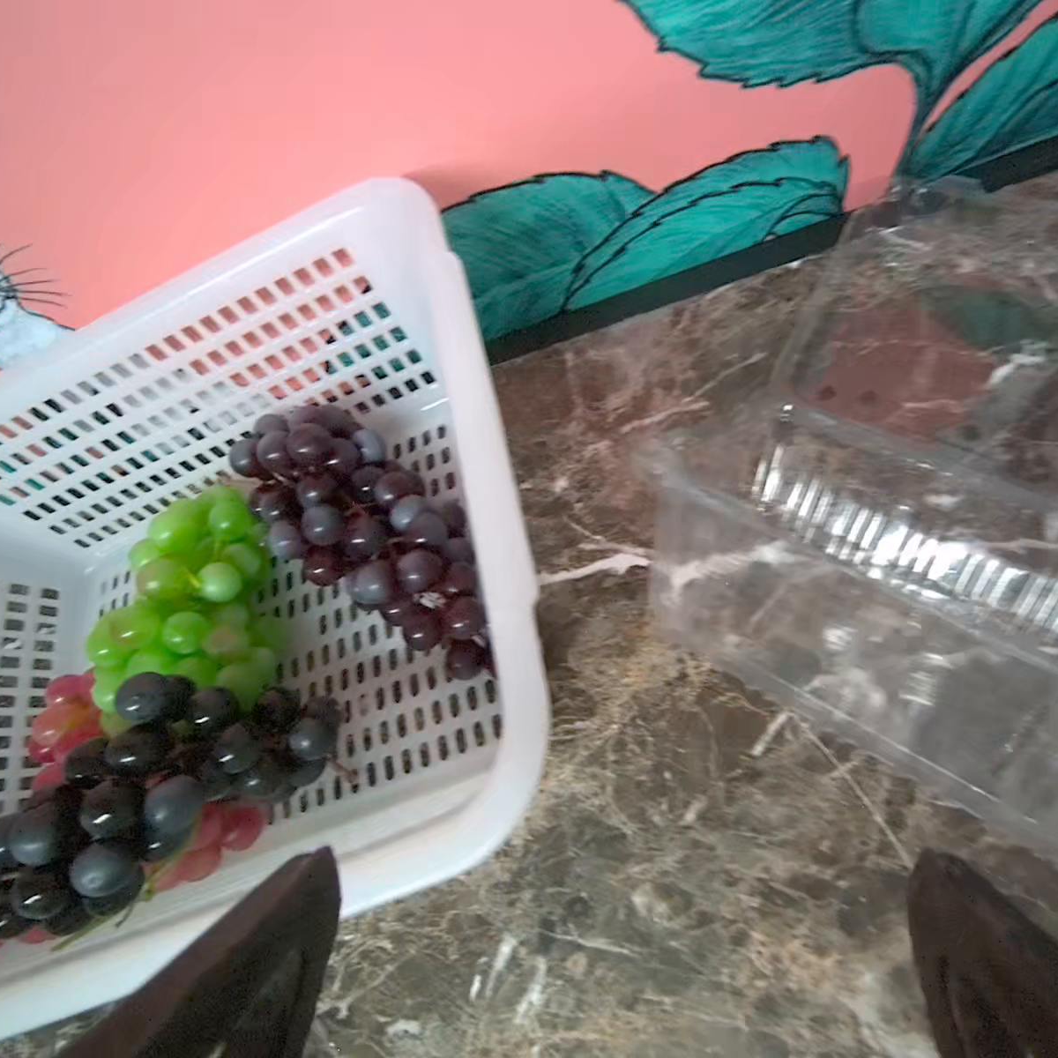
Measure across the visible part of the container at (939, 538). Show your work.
Physical size ~ 29.3 cm
Edge pixels: (938, 187), (1032, 843)
Size in pixels = sqrt((1032 - 938)**2 + (843 - 187)**2) = 663 px
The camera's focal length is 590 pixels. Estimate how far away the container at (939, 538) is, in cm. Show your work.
Distance from the camera = focal length * physical size / size in pixels = 590 * 29.3 / 663 = 26.1 cm
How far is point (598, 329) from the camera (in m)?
0.35
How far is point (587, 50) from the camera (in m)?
0.26
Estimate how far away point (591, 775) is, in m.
0.26
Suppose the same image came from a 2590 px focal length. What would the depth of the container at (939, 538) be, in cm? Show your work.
Distance from the camera = focal length * physical size / size in pixels = 2590 * 29.3 / 663 = 114.5 cm
